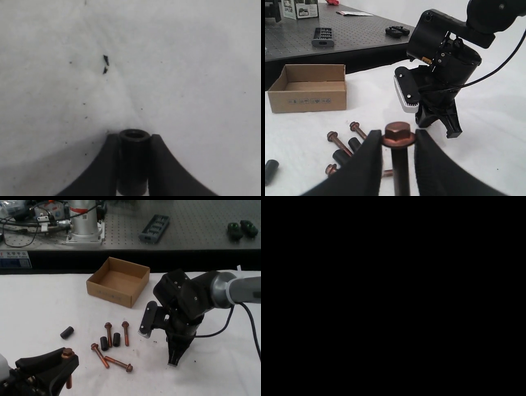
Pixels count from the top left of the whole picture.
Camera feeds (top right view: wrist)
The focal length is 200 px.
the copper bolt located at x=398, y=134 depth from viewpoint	10.8cm
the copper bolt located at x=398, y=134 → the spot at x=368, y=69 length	63.9cm
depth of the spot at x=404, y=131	11.0cm
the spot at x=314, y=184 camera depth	28.8cm
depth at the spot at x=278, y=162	30.2cm
